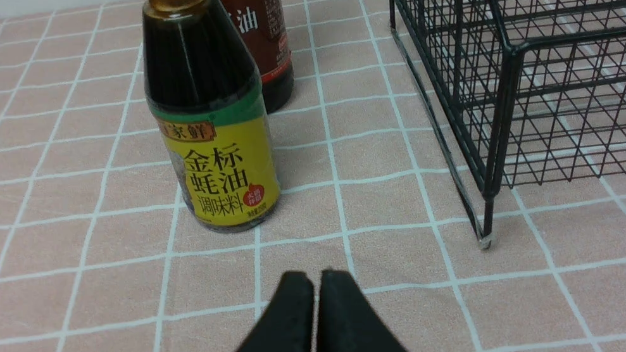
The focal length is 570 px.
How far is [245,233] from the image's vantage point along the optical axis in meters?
0.323

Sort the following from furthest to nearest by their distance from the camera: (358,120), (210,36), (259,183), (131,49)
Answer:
(131,49) → (358,120) → (259,183) → (210,36)

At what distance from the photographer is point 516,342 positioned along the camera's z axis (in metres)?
0.259

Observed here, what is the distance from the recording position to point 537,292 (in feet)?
0.909

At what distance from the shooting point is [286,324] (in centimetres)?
9.1

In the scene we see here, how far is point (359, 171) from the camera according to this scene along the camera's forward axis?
35.1 centimetres

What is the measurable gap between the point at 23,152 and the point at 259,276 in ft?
0.695

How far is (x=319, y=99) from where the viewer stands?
408 mm

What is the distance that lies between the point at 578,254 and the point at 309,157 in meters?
0.162

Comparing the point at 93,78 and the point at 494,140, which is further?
the point at 93,78

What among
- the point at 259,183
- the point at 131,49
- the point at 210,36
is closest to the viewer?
the point at 210,36

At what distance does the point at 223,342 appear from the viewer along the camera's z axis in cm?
27.3

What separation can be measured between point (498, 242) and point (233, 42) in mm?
169

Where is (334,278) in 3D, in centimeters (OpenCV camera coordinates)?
(0.4, 2.0, 11.0)

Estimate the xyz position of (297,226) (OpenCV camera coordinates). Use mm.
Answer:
(-9, 28, 323)

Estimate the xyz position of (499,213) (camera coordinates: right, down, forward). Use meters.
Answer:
(0.102, 0.020, 0.315)

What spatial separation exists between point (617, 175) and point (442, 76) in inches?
4.44

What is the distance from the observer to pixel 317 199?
0.336 m

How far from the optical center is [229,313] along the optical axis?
0.285 m

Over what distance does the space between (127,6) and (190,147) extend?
1.098 ft

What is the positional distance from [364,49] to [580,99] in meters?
0.161

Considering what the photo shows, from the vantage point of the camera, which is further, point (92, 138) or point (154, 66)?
point (92, 138)

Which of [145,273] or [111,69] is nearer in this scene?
[145,273]
